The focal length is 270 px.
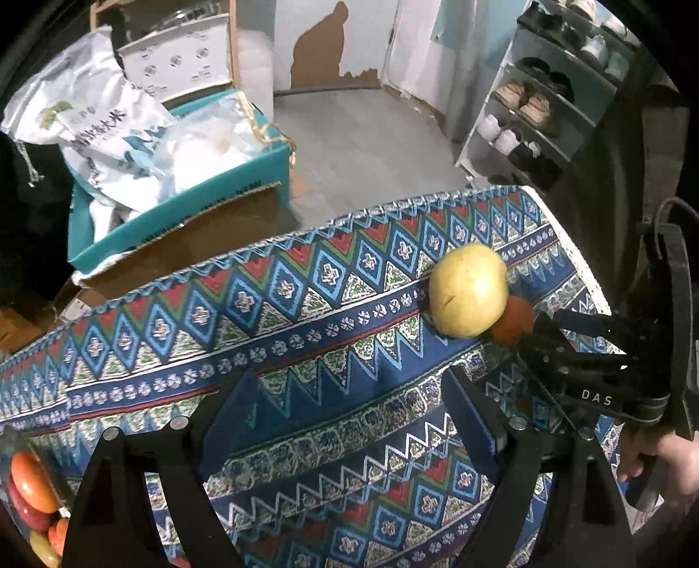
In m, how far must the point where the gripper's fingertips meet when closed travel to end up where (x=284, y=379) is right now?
0.079

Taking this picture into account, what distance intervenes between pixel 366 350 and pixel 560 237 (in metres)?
0.313

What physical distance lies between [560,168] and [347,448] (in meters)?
0.987

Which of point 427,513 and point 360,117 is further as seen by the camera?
point 360,117

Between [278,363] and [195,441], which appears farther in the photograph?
[278,363]

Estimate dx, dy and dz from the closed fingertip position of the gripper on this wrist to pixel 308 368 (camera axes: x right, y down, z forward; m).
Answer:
(-0.029, 0.021, 0.064)

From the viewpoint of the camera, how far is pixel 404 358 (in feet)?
0.696

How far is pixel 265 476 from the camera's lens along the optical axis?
6.00 inches

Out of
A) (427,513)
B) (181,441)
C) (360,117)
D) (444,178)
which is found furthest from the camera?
(360,117)

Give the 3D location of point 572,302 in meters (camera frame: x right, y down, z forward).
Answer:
(0.279, 0.010, 0.245)

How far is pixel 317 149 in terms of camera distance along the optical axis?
896mm

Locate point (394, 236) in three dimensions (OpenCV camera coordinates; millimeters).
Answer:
(42, -53, 237)

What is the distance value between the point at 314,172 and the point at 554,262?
0.768 metres

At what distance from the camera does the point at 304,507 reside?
0.481ft

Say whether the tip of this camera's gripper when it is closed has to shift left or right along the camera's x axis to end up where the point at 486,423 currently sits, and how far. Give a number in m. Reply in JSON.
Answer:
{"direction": "right", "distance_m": 0.045}

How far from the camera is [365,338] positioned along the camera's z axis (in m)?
0.211

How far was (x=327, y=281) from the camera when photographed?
0.214m

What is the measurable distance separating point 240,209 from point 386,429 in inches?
13.36

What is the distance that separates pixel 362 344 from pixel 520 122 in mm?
958

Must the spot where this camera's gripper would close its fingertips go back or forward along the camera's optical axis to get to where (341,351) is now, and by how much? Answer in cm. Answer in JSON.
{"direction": "forward", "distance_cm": 7.4}

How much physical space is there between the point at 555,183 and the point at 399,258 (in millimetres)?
609

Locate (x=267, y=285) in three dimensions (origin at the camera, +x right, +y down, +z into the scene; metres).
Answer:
(-0.062, -0.007, 0.202)

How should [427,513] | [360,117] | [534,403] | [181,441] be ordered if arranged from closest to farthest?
1. [181,441]
2. [427,513]
3. [534,403]
4. [360,117]

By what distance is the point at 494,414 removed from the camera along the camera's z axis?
0.073m

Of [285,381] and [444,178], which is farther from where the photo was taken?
[444,178]

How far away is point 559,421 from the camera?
0.192m

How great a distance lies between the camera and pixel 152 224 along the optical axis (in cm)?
26.5
